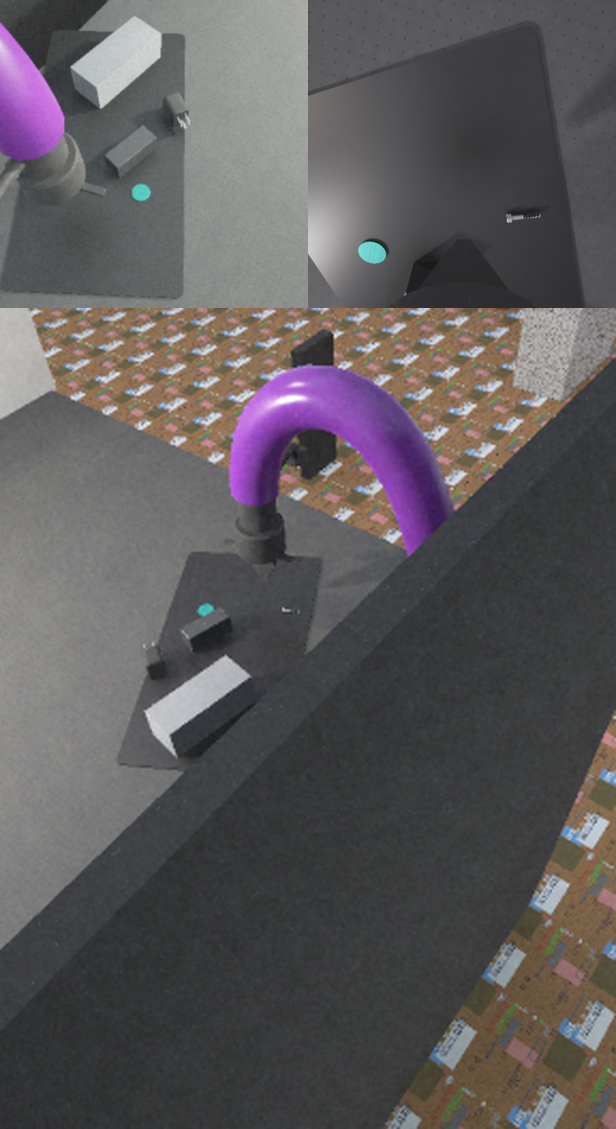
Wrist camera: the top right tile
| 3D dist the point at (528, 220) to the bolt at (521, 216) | 0.011 metres |
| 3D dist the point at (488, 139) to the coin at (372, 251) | 0.143 metres |
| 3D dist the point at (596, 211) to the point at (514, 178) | 0.073 metres |
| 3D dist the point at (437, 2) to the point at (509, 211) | 0.153 metres |
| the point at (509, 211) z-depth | 0.206 metres |
